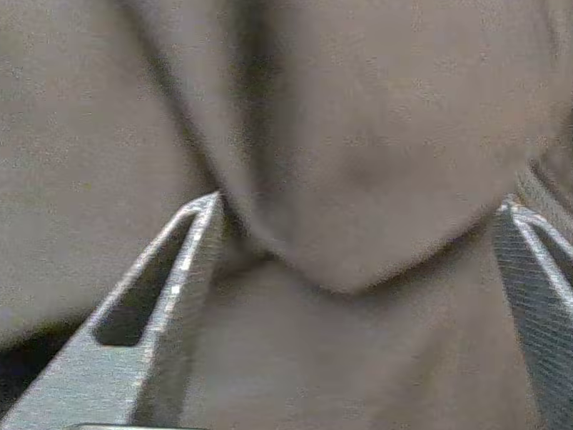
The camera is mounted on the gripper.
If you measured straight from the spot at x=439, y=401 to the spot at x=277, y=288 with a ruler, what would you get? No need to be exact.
roughly 9cm
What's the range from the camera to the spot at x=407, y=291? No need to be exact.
roughly 20cm
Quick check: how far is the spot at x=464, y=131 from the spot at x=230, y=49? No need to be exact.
roughly 11cm
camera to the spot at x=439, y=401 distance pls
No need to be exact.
roughly 20cm
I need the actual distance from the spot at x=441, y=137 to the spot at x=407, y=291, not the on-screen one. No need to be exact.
roughly 7cm
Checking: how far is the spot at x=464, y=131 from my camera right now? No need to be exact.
roughly 21cm
